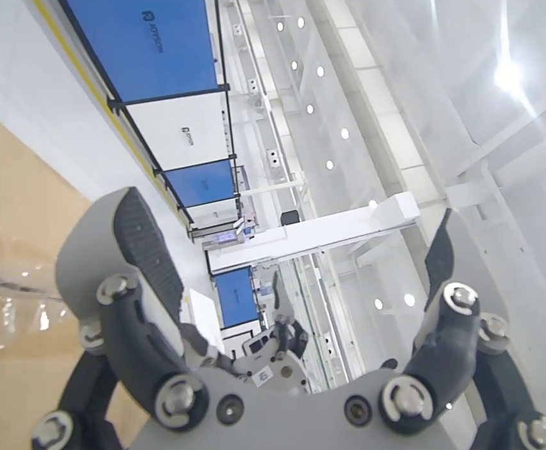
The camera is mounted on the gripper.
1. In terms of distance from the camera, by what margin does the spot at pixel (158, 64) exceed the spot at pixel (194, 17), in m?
0.35 metres
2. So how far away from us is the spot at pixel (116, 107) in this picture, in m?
2.88 metres
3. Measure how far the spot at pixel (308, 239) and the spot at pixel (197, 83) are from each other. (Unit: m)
5.02 metres
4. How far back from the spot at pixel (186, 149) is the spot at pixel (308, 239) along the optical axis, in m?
3.46 metres
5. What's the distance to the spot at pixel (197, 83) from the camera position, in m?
2.87 metres
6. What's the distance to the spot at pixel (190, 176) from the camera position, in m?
4.58 metres
